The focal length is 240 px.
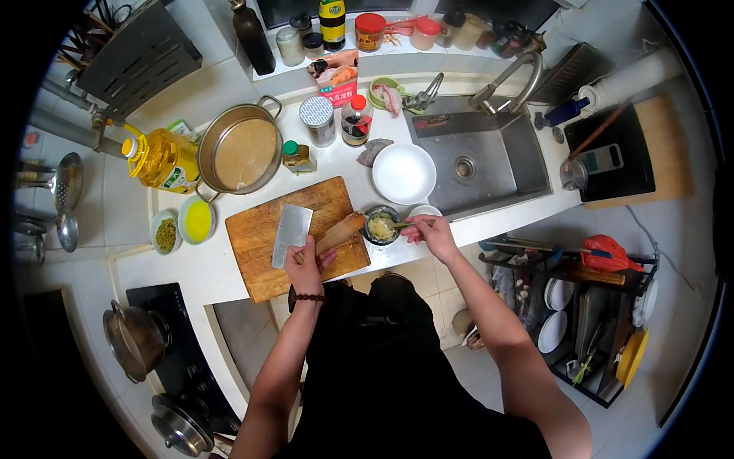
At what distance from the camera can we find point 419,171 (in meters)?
0.624

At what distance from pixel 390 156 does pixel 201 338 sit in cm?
91.6

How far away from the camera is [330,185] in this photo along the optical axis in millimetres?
659

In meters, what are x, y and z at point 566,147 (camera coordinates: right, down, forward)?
(0.922, -0.367, 0.793)

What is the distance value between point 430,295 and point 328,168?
1155 millimetres

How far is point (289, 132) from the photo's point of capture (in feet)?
2.208

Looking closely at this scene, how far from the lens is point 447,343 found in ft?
4.741

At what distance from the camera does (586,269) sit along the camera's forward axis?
2.084 feet

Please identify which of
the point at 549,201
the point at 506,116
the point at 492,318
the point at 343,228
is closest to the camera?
the point at 492,318

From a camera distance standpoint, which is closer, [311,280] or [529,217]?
[311,280]

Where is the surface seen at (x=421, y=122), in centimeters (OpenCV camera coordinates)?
(17.8, -37.5, 79.8)

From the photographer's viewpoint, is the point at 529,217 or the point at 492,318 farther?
the point at 529,217

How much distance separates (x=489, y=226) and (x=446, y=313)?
0.992m

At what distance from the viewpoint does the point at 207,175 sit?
1.955 feet

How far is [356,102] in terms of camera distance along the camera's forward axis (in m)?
0.487

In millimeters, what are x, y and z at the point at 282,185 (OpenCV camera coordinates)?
(-269, -116, 657)

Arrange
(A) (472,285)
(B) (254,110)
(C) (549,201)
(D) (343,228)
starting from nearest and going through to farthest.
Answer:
(A) (472,285), (D) (343,228), (B) (254,110), (C) (549,201)

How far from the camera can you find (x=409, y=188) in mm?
632

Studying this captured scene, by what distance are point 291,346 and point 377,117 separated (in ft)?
2.250

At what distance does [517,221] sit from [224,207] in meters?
1.015

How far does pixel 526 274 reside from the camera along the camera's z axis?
116.9 centimetres

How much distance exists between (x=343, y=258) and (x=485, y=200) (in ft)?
2.270

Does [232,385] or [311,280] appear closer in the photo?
[311,280]
